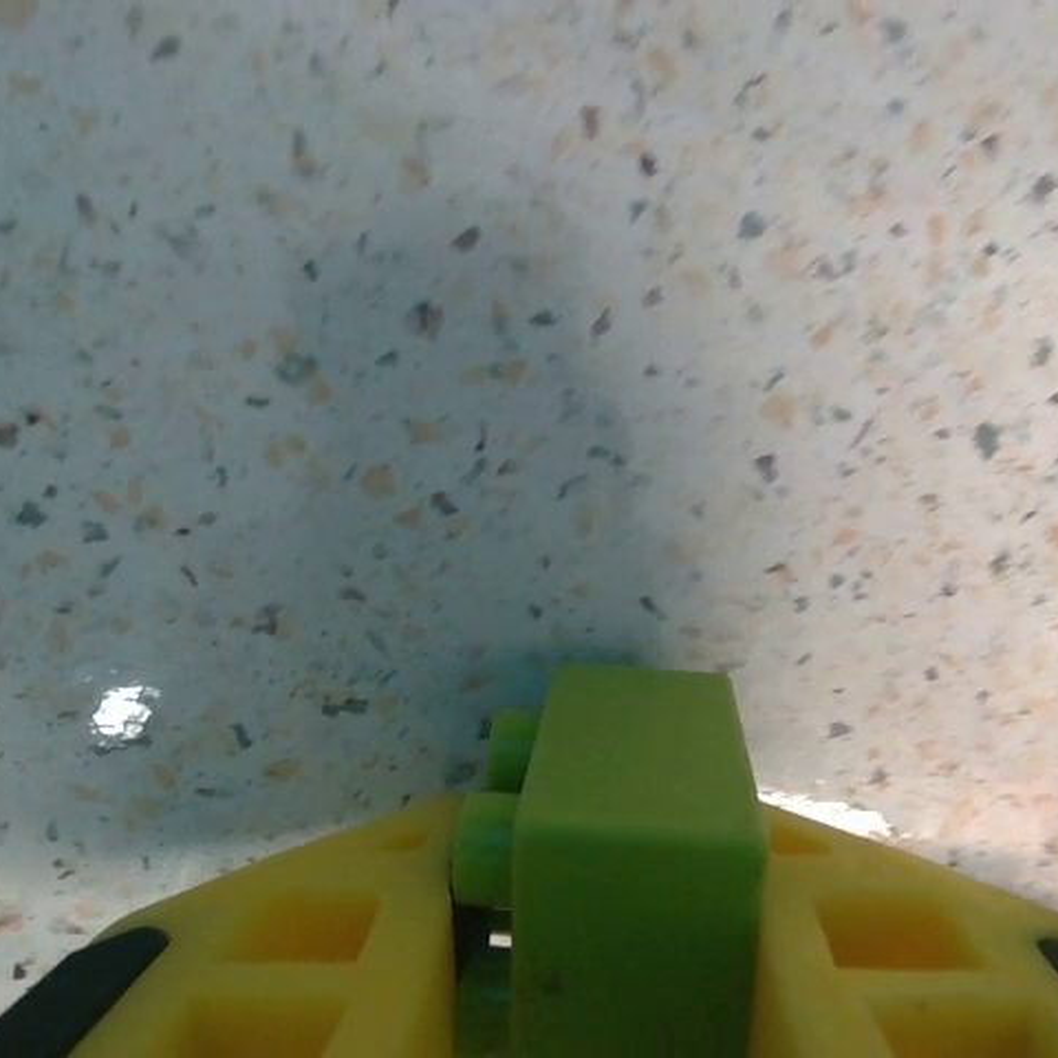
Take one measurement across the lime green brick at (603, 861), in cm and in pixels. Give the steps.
True size ≈ 1.9 cm
Endpoints: (512, 861), (765, 861)
Size in pixels = 765 - 512 = 253 px
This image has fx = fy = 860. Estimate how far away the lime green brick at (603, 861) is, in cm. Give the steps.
Distance = focal length * true size / size in pixels = 860 * 1.9 / 253 = 6.5 cm
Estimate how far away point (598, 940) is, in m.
0.067
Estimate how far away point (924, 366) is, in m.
0.099
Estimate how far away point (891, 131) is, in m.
0.092
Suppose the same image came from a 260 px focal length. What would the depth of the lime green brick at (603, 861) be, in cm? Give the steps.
Distance = focal length * true size / size in pixels = 260 * 1.9 / 253 = 2.0 cm
